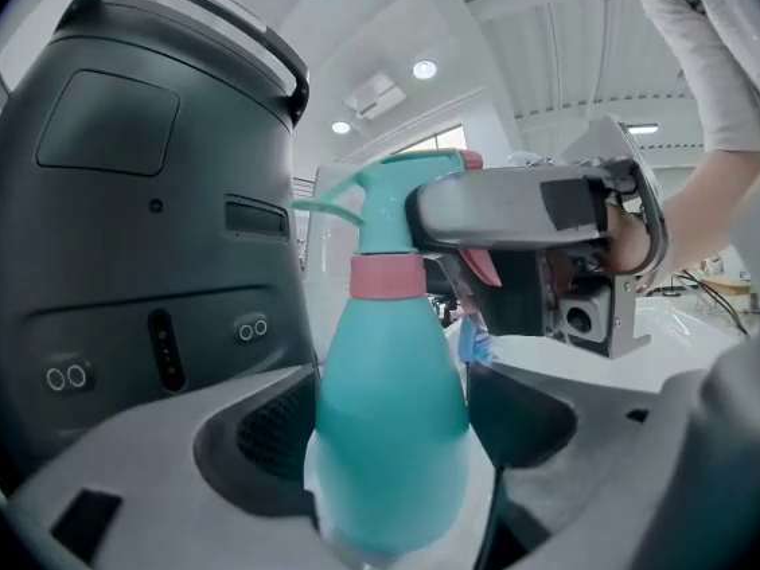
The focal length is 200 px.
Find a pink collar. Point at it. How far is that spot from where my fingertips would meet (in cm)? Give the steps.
Where the fingertips would meet: pixel (400, 362), depth ≈ 11.0 cm
Pink collar: pixel (389, 276), depth ≈ 7.0 cm
Ahead = object depth - fingertip depth = 7.0 - 11.0 = -4.0 cm
Right of the fingertips ≈ -0.7 cm
Down from the fingertips ≈ -5.1 cm
Total distance = √(ahead² + right² + down²) = √((-4.0)² + (-0.7)² + (-5.1)²) = 6.5 cm
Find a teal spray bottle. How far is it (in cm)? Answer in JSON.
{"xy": [392, 425], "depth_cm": 6.0}
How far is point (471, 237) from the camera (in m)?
0.062
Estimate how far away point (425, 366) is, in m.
0.065
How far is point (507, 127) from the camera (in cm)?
216.1
